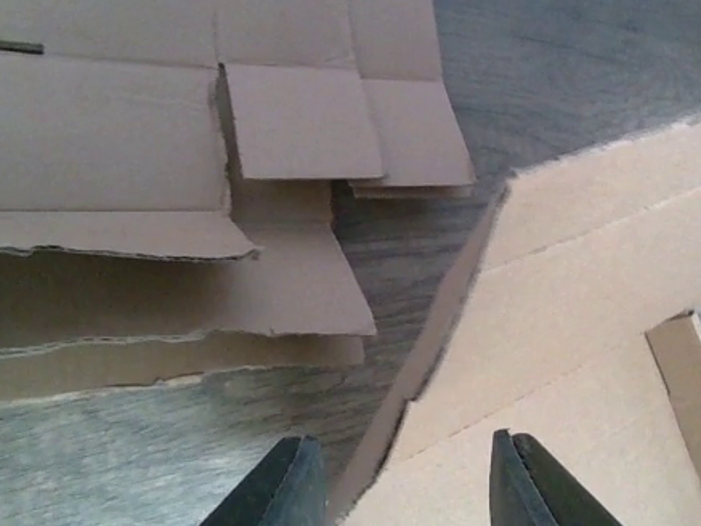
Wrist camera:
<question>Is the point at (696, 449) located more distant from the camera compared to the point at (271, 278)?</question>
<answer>yep</answer>
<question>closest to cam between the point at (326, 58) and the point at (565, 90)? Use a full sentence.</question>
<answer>Between the point at (326, 58) and the point at (565, 90), the one closer to the camera is the point at (326, 58).</answer>
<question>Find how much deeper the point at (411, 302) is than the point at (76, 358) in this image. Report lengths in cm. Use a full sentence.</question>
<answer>Measured from the camera, the point at (411, 302) sits behind the point at (76, 358) by 8.2 cm.</answer>
